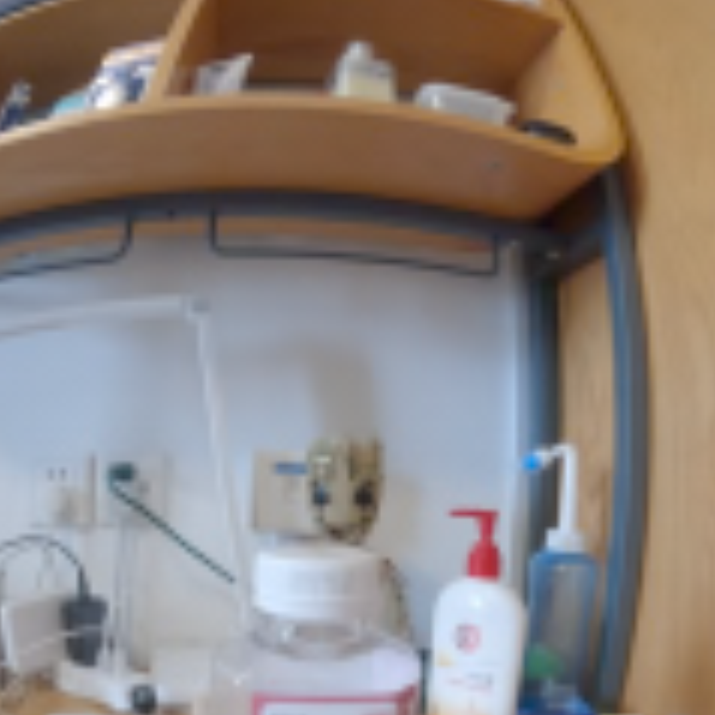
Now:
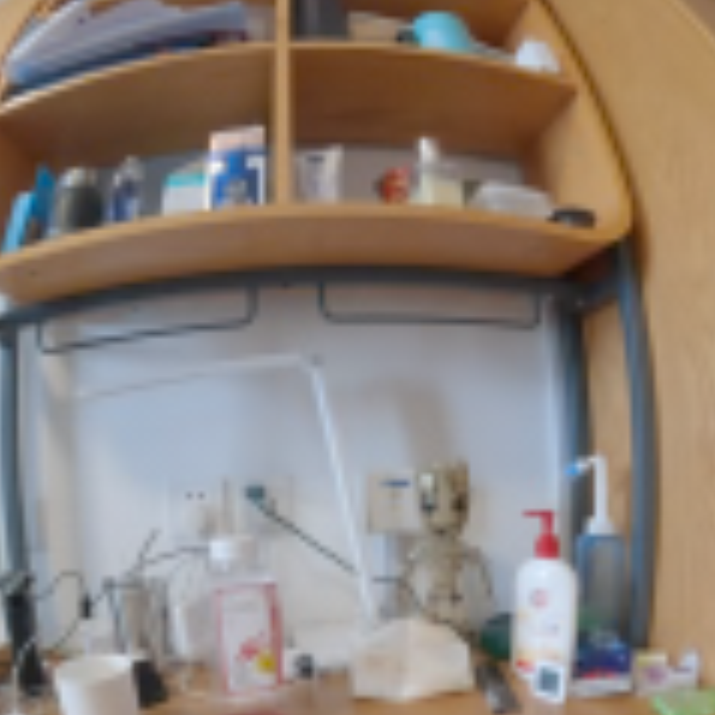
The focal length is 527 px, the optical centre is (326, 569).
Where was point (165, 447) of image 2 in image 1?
[30, 413]
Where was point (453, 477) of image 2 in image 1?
[356, 458]
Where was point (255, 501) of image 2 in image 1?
[118, 484]
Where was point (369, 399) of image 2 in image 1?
[276, 363]
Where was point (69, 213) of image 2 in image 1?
out of view
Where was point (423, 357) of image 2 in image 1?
[350, 316]
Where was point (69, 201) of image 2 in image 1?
out of view
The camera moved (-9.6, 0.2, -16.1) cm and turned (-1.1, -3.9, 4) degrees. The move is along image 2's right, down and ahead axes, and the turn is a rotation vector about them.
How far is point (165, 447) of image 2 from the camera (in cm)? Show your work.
Same point in image 1: (30, 413)
Lens distortion: too large to triangulate
Depth ≈ 71.0 cm
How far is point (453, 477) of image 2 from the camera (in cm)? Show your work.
Same point in image 1: (356, 458)
Lens distortion: small
With the camera's turn undone = (356, 458) rotated by (1.1, 3.9, -4) degrees = (384, 444)
Shift in x = 384 − 453 = -69 px
Pixels from centre = 384 − 326 = 58 px
Depth = (focal length × move right − pixels from centre × move ahead) / shift = (527 × (-9.6) − 58 × (-16.1)) / (-69) = (-5059.2 − (-933.8)) / (-69) = -4125.4 / (-69) = 59.8 cm
